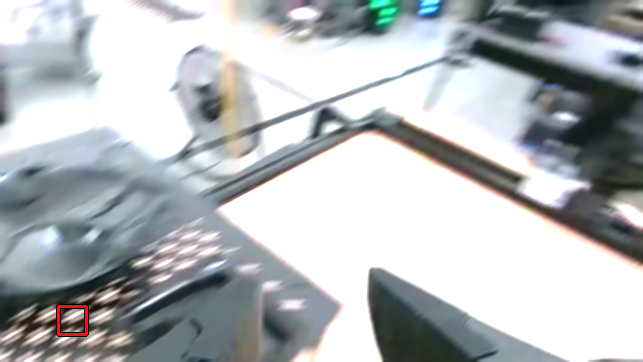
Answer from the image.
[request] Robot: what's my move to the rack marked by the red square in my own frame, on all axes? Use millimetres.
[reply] Left: 101 mm / down: 46 mm / forward: 44 mm.
